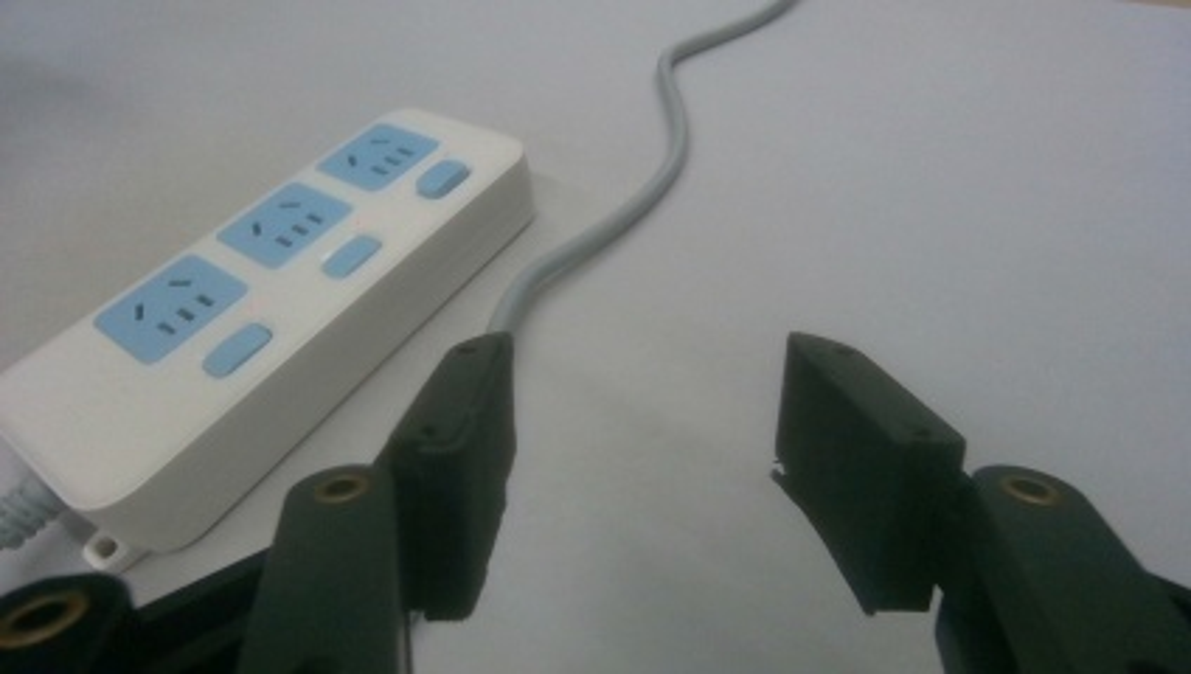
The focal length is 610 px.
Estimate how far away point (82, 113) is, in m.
0.321
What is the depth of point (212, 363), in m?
0.162
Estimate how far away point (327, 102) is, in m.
0.307
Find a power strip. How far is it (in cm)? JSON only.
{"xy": [167, 400], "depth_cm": 15.6}
